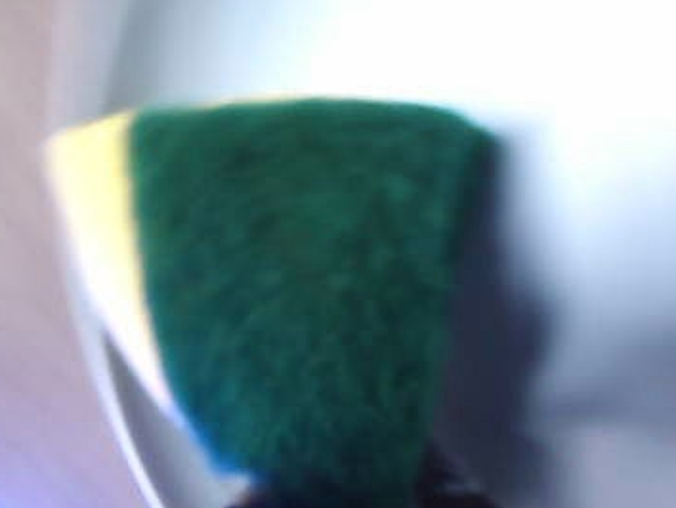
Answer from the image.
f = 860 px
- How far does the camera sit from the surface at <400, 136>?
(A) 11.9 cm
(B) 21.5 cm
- A
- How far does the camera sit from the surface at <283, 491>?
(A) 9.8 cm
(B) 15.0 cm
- A
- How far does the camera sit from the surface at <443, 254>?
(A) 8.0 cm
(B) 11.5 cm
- B
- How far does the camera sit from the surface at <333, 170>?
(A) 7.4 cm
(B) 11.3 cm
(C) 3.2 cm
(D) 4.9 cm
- B
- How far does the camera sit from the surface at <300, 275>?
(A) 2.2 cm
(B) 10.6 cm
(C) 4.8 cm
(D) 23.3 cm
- B
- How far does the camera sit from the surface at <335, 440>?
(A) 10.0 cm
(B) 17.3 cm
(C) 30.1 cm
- A
